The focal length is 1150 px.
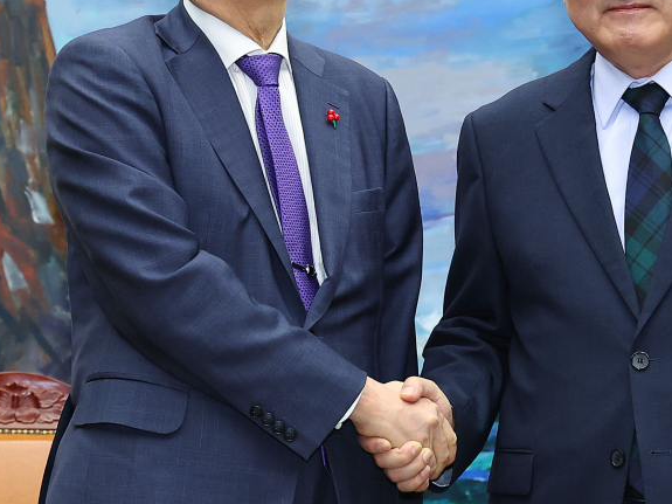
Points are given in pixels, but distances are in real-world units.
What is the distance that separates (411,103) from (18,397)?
3.54 ft

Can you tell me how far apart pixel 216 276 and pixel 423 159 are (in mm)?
1322

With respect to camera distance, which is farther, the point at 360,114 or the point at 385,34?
the point at 385,34

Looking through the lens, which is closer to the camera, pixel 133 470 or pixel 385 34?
pixel 133 470

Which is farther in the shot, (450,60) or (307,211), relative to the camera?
(450,60)

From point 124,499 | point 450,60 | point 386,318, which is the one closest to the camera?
point 124,499

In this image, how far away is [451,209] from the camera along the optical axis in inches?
105

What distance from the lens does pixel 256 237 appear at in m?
1.51

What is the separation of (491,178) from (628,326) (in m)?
0.34

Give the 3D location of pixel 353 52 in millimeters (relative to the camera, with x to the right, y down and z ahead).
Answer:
(42, -465, 2676)

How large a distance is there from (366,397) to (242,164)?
343 millimetres

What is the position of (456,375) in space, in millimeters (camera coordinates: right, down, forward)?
(179, 183, 1697)

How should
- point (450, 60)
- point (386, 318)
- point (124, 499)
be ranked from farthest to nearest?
point (450, 60) > point (386, 318) > point (124, 499)

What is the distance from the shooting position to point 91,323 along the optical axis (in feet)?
5.05

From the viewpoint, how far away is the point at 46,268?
266 cm

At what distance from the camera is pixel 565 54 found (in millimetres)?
2668

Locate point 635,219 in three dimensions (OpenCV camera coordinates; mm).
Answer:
(417, -46, 1576)

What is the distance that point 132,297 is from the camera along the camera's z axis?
1437 millimetres

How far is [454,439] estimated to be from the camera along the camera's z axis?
163 centimetres

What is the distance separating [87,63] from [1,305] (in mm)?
1235

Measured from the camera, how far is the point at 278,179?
1.55 metres

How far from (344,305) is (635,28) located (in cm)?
57

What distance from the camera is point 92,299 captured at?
1.56 m
